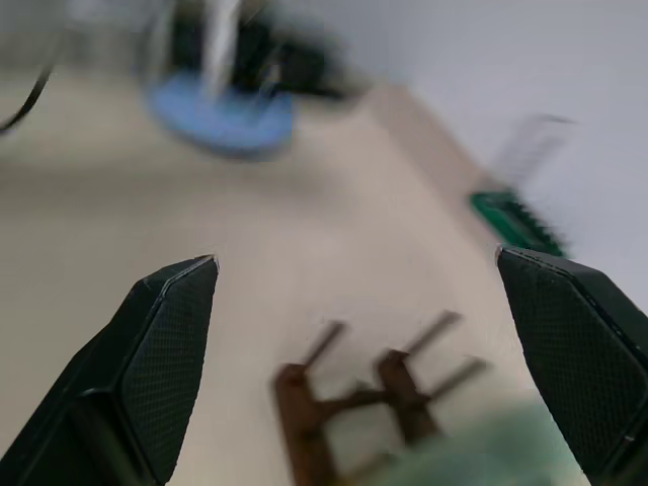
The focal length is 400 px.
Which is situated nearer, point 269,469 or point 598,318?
point 598,318

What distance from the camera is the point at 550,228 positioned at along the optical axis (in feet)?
2.070

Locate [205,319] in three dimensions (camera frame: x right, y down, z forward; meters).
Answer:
(-0.027, 0.018, 0.094)

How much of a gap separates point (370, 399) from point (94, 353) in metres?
0.280

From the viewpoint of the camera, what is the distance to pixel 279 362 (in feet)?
1.014

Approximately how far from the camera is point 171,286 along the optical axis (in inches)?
2.99

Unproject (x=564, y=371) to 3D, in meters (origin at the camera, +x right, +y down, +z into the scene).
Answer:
(0.047, 0.025, 0.076)

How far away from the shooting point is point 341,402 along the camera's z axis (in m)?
0.298

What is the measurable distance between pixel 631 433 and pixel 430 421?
0.261 m

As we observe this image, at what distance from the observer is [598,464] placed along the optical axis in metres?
0.066

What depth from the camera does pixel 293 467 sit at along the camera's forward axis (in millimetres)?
250

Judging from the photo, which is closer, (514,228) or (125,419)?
(125,419)

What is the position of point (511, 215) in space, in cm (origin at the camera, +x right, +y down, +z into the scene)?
(29.2, -4.1, 60.2)

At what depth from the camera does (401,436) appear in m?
0.301

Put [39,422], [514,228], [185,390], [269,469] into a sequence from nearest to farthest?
[39,422]
[185,390]
[269,469]
[514,228]

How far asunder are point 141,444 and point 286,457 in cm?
23.1

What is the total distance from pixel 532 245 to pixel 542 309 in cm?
54.1

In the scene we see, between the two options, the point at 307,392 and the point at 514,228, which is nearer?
the point at 307,392

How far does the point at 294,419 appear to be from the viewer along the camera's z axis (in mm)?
266

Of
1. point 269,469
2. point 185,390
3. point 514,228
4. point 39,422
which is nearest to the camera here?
point 39,422

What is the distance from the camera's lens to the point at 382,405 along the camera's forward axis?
12.39 inches

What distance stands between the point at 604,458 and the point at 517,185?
2.229ft

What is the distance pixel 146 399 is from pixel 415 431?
0.276m
